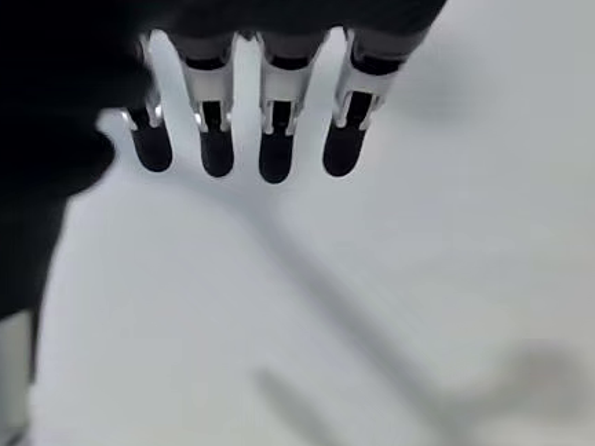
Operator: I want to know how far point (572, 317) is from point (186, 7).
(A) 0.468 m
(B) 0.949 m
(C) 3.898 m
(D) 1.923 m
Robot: (A)
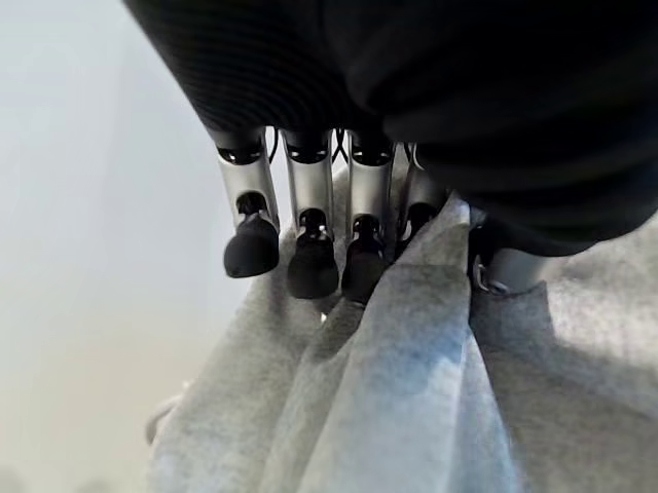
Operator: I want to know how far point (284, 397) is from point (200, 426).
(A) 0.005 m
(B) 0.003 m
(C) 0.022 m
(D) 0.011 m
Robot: (C)
